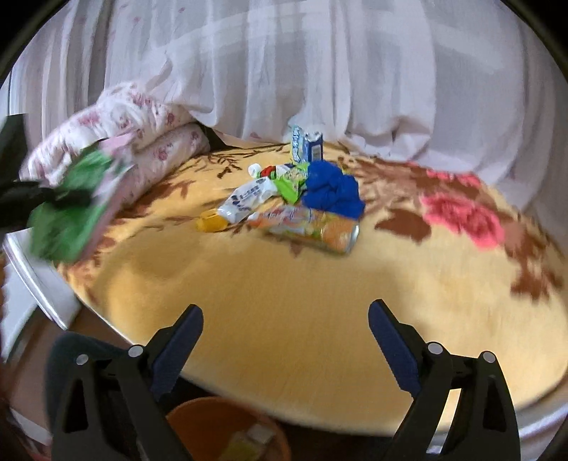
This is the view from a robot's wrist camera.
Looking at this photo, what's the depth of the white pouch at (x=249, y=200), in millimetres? About 359 mm
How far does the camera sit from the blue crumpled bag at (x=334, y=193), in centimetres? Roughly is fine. About 30 cm
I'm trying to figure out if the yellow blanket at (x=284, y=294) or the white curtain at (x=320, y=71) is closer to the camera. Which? The yellow blanket
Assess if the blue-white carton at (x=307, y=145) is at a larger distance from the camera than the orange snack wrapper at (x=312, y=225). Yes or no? Yes
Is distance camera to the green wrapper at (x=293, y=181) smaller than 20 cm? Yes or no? No
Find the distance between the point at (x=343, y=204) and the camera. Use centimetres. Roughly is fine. About 29 cm
